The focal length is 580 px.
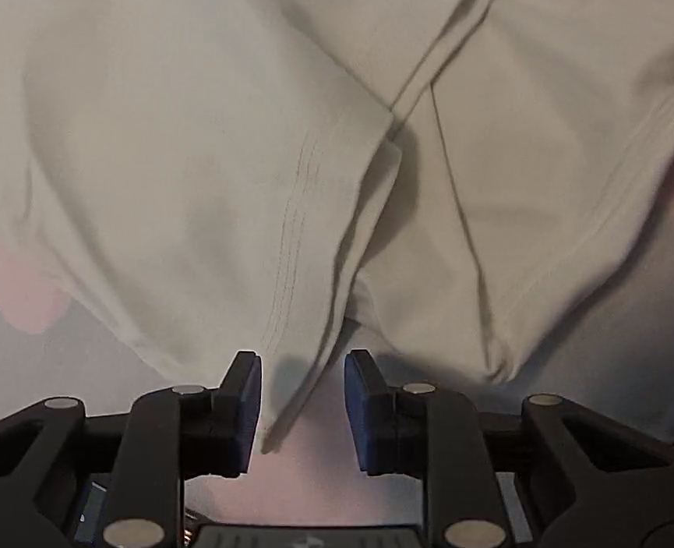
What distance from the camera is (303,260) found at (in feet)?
0.53

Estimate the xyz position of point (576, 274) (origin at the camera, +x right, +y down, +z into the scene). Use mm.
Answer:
(60, 1, 138)

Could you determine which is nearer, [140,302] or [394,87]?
[394,87]

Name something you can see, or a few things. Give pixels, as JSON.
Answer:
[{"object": "beige T-shirt", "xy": [227, 19]}]

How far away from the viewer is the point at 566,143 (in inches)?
5.70

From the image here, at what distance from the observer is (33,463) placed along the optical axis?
7.4cm

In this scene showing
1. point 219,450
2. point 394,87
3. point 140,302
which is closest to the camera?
point 219,450

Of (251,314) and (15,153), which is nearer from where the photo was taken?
(251,314)

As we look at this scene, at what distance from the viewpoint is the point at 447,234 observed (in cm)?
15.4

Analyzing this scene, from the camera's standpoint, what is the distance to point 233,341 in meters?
0.17

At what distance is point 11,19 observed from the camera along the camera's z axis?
9.32 inches

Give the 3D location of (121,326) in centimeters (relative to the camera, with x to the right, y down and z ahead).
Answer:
(-7.5, 1.9, 19.4)

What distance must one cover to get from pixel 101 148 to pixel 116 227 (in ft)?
0.11

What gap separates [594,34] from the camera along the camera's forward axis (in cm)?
14.0

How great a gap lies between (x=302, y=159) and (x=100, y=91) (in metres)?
0.10

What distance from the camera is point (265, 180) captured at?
0.17 metres

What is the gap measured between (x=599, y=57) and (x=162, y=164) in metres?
0.14

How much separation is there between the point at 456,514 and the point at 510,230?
0.10m
